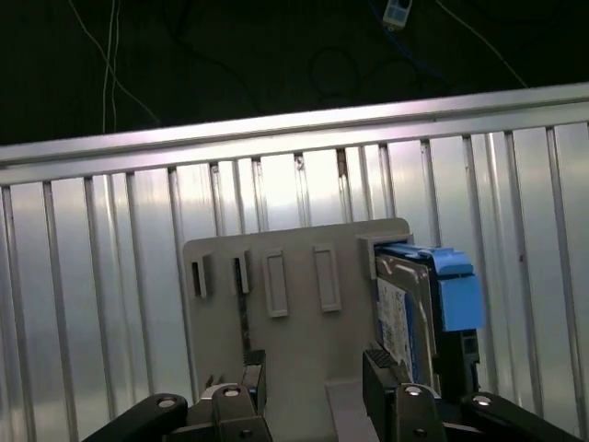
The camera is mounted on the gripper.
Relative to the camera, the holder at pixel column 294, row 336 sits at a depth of 33.1 cm.
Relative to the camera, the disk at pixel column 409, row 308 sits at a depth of 21.9 cm.
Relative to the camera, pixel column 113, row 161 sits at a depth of 34.2 cm.
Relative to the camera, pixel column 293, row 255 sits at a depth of 33.1 cm.
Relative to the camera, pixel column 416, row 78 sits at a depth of 115.8 cm.
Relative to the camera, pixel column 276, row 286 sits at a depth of 32.5 cm.
